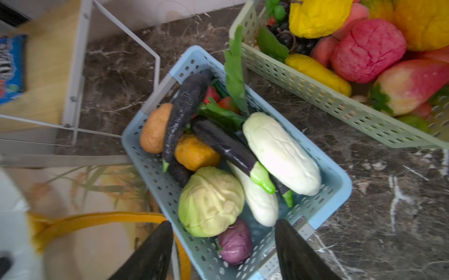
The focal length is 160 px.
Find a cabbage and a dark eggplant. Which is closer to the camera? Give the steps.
Cabbage: pixel (212, 194), depth ≈ 20.1 cm
Dark eggplant: pixel (223, 143), depth ≈ 22.4 cm
Compare the depths: 20.1 < 22.4
Closer: cabbage
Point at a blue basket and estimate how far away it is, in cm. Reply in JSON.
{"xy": [312, 209], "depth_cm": 18.9}
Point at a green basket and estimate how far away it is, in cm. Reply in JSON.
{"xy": [389, 130], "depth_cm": 19.0}
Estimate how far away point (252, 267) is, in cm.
19.9
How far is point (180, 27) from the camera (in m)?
0.391
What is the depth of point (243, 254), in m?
0.226
